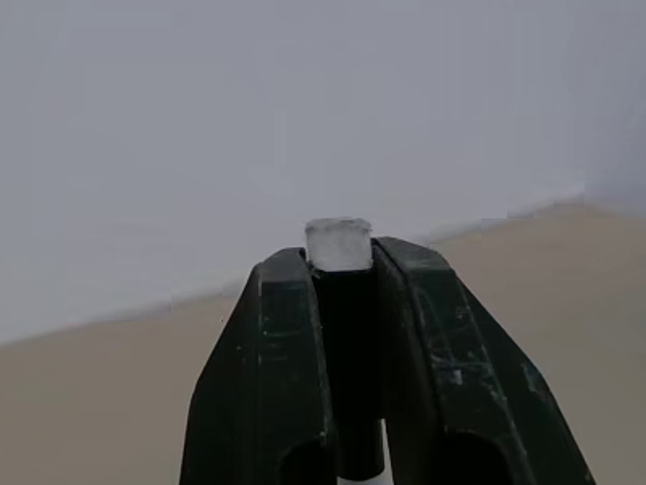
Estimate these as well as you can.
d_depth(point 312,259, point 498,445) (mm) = 29
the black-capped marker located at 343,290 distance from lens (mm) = 90
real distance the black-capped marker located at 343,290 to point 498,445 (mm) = 33
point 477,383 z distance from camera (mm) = 66
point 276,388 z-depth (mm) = 64
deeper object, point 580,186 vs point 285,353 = point 580,186
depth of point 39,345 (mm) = 511
